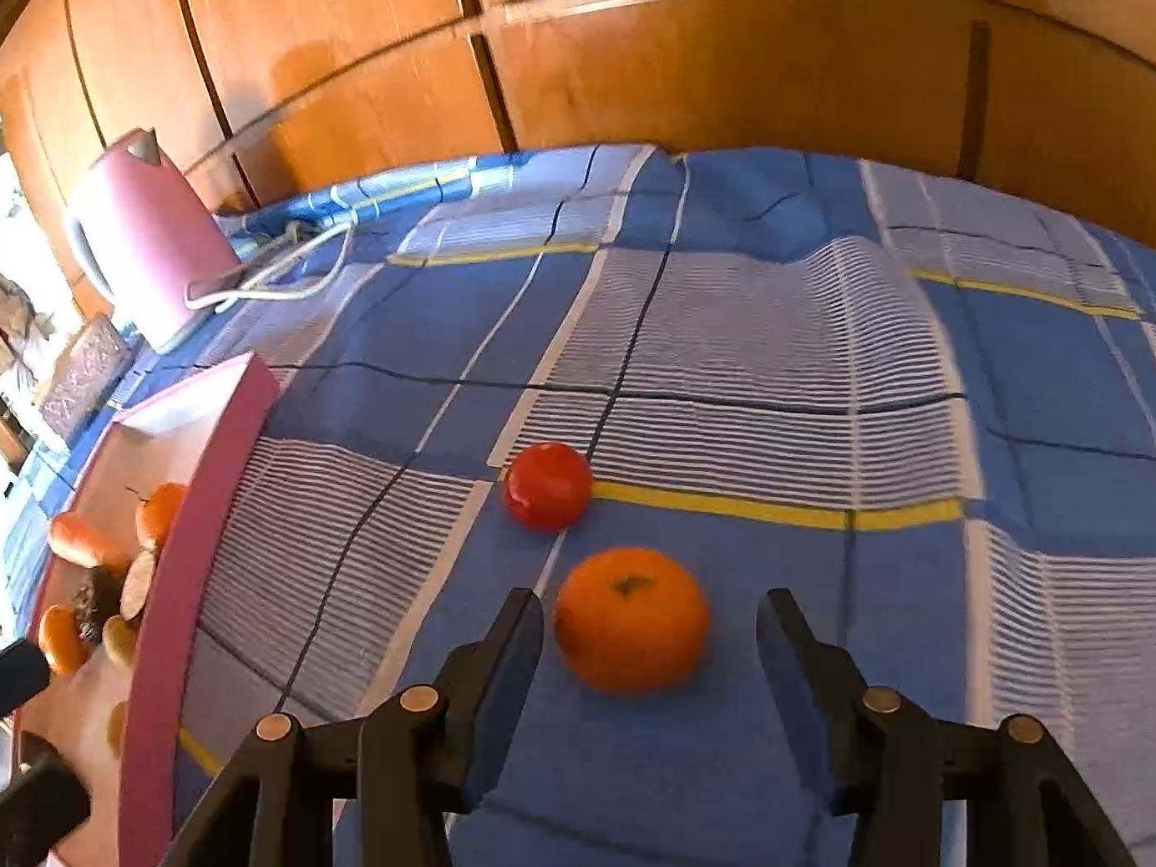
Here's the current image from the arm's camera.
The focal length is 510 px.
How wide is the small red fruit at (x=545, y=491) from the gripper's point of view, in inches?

1.1 inches

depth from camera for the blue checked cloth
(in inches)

6.3 inches

